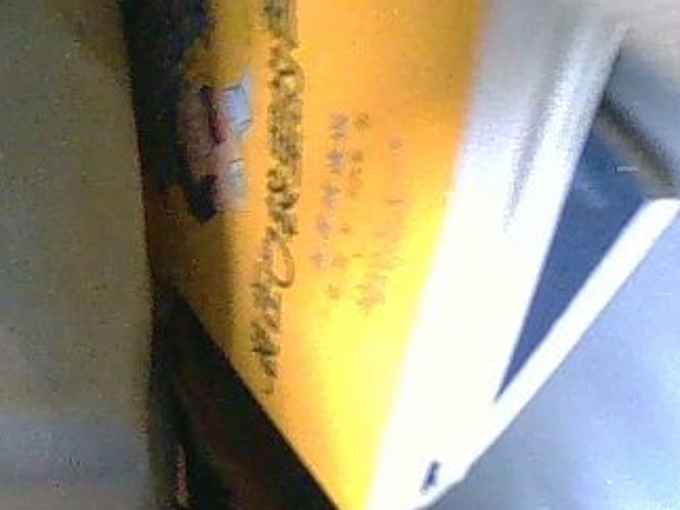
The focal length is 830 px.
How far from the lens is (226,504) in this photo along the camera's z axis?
28.4 centimetres

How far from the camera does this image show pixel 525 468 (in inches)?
8.52

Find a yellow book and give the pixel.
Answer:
(346,197)

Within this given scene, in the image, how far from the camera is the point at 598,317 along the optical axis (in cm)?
19.2

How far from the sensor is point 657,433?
0.18 meters

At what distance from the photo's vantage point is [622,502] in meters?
0.19
